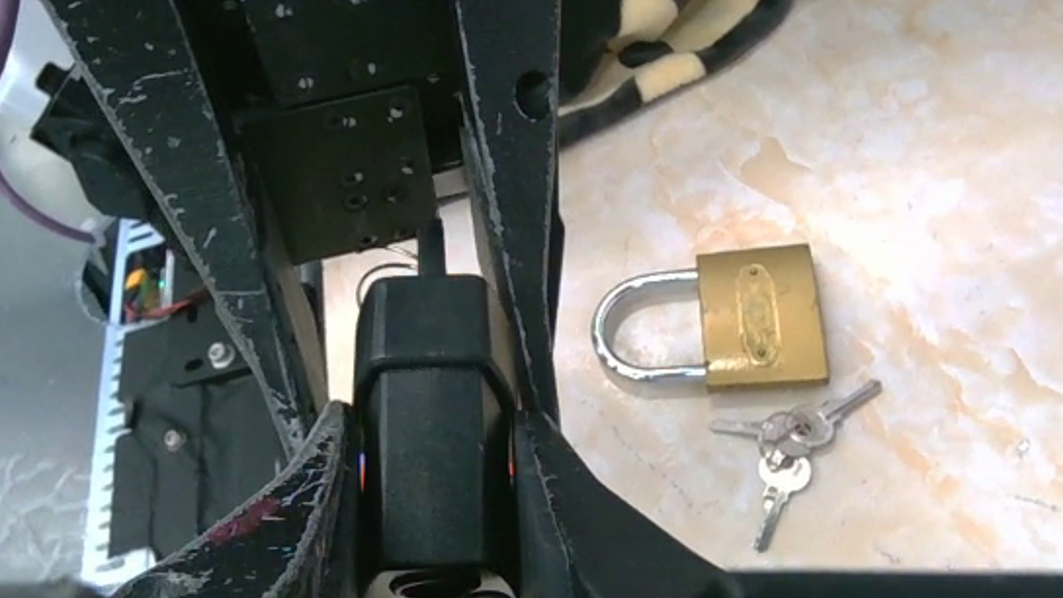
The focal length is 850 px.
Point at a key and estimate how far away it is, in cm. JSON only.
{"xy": [815, 419], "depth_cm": 35.1}
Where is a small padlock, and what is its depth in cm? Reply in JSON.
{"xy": [757, 284], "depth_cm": 37.6}
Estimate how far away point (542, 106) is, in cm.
16.1
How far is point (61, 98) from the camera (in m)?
0.354
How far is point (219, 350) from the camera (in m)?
0.446
